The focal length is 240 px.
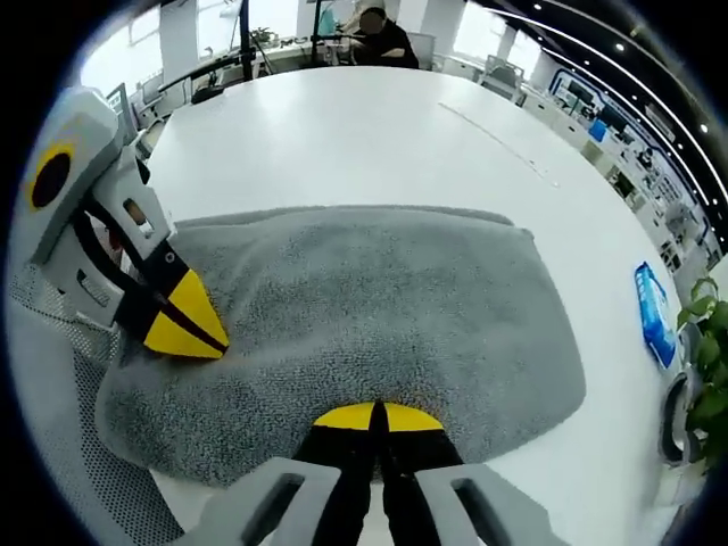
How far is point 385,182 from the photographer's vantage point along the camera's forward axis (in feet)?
0.682

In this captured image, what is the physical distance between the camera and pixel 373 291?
13.9 cm

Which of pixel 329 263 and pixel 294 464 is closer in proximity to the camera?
pixel 294 464

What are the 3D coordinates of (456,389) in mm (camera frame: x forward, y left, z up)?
(117, -44, -54)

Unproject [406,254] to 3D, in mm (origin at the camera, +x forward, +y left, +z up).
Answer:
(154, -21, 23)

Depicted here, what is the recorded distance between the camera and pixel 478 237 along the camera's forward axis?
0.561 feet

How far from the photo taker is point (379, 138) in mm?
255

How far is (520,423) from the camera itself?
0.367 feet

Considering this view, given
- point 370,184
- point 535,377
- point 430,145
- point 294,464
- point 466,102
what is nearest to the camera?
point 294,464

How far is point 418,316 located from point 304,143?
0.232 metres

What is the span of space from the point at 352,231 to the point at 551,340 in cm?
16.4

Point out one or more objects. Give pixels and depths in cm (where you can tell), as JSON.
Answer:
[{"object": "towel", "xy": [374, 295], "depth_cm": 13.8}, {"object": "person", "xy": [381, 34]}, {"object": "chair", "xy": [57, 375]}, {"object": "table", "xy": [341, 137], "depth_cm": 24.6}]

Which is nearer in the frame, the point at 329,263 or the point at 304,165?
the point at 329,263

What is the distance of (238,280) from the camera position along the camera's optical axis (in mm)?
130

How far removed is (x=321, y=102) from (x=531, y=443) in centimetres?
50.6

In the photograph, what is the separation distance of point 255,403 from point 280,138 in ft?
0.931

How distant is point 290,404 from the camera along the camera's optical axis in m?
0.104

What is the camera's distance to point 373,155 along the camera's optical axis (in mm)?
231
